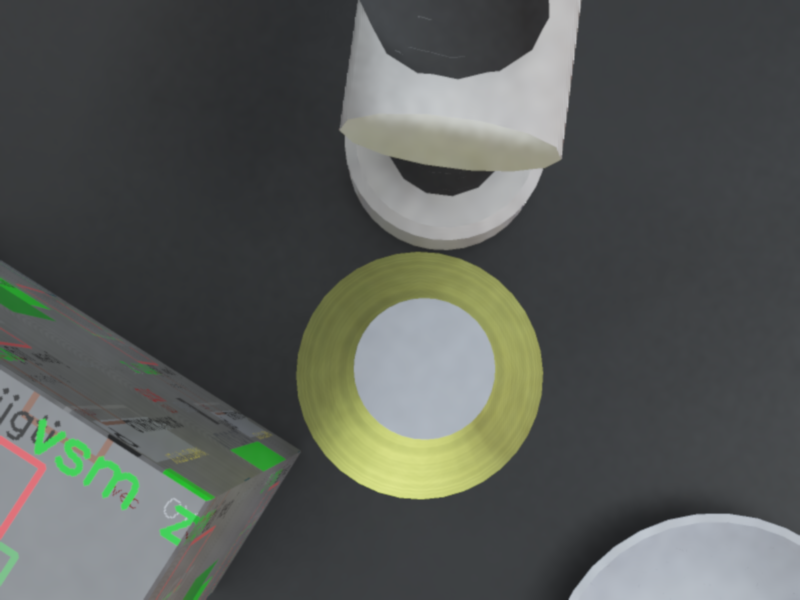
How much extra distance from the camera does the point at (692, 553) have compared with the point at (9, 413) (m)? Digits only. 0.192
I need to know which is nearer the camera, the bottle near (419, 375) or the point at (542, 424). bottle near (419, 375)
I'm trying to figure out if the point at (145, 544) or the point at (506, 409) is closer to the camera. Which? point at (145, 544)
